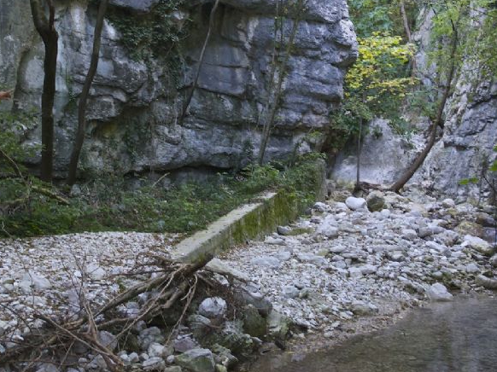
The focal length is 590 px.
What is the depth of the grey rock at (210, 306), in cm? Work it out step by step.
Edges: (197, 308), (227, 308)
Real size ~ 26.3 cm
Size in the image = 227 - 197 = 30 px
Distance from the camera = focal length * real size / size in the image = 590 * 26.3 / 30 = 517.2 cm
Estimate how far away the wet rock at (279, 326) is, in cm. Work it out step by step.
Edges: (275, 310), (275, 338)
Real size ~ 27.5 cm
Size in the image = 338 - 310 = 28 px
Distance from the camera = focal length * real size / size in the image = 590 * 27.5 / 28 = 579.5 cm
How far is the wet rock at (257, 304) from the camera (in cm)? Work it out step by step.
Edges: (236, 289), (271, 312)
Real size ~ 40.4 cm
Size in the image = sqrt((271 - 236)**2 + (312 - 289)**2) = 42 px
Distance from the camera = focal length * real size / size in the image = 590 * 40.4 / 42 = 567.5 cm
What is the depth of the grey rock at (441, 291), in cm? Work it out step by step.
Edges: (426, 294), (452, 294)
Real size ~ 34.9 cm
Size in the image = 452 - 426 = 26 px
Distance from the camera = focal length * real size / size in the image = 590 * 34.9 / 26 = 792.0 cm
